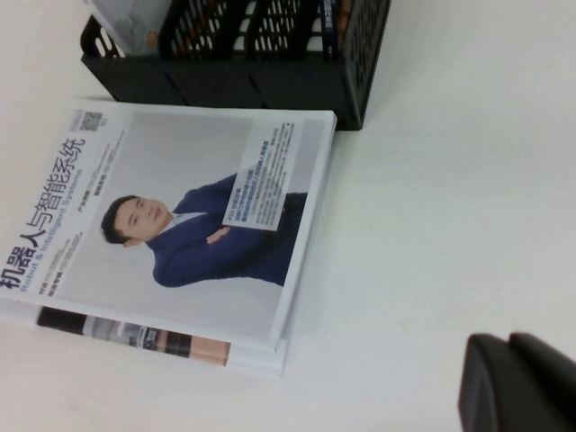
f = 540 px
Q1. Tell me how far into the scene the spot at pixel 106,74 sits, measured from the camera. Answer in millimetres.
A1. 506 millimetres

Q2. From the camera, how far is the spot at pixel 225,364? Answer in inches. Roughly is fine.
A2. 17 inches

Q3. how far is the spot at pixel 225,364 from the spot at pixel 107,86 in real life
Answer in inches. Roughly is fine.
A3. 11 inches

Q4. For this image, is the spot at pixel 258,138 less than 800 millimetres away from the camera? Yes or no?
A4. Yes

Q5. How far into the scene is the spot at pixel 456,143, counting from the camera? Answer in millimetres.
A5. 459 millimetres

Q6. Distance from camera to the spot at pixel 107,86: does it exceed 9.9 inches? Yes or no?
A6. Yes

